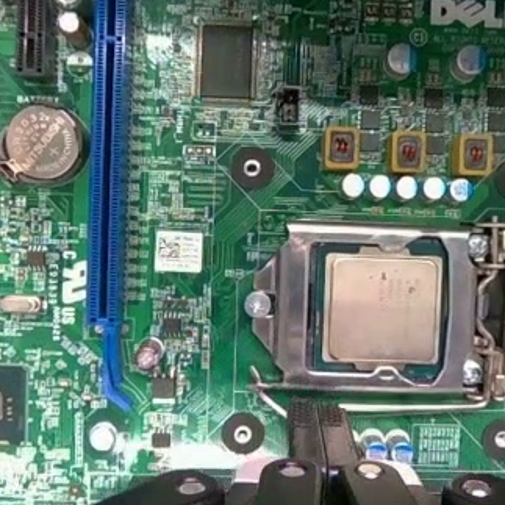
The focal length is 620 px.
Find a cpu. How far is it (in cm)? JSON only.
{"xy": [382, 305], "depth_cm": 17.1}
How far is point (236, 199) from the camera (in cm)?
17.4
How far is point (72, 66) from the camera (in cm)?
17.0
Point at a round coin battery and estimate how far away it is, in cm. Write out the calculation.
Pixel: (46, 138)
Endpoints: (2, 139), (85, 149)
Size in the image = sqrt((85 - 2)**2 + (149 - 139)**2) = 84 px
Actual size ~ 2.3 cm
Distance from the camera = focal length * actual size / size in the image = 620 * 2.3 / 84 = 17.0 cm
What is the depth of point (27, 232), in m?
0.172
